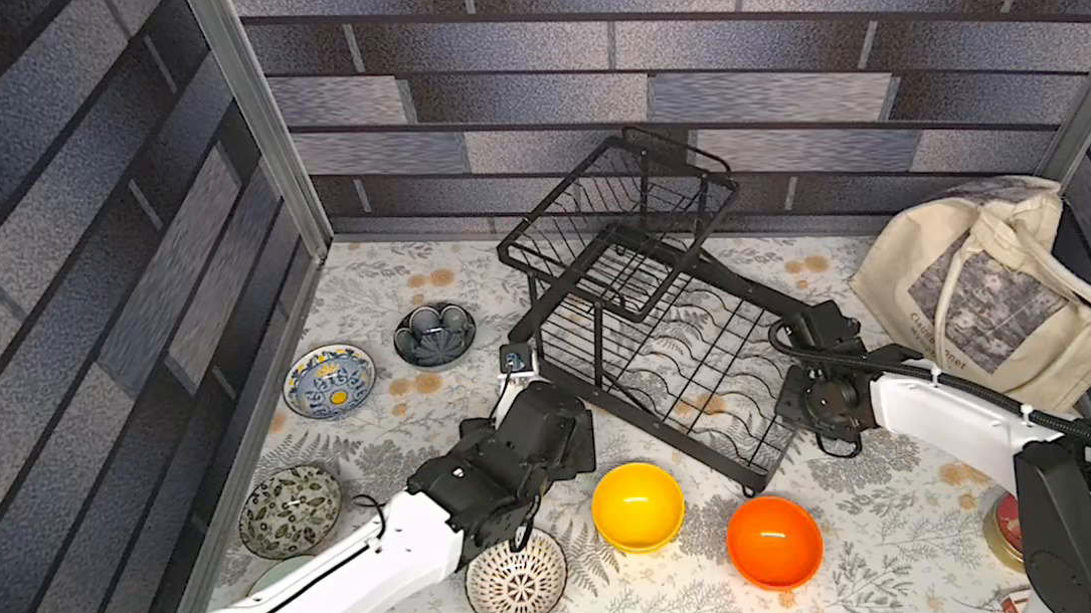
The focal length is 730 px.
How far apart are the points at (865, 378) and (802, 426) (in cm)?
21.0
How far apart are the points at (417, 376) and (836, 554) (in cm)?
62.1
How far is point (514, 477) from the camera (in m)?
0.628
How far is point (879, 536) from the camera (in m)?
0.910
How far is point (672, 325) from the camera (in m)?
1.123
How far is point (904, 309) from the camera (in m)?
1.056
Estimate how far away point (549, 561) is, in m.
0.859
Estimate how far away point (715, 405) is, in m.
1.021
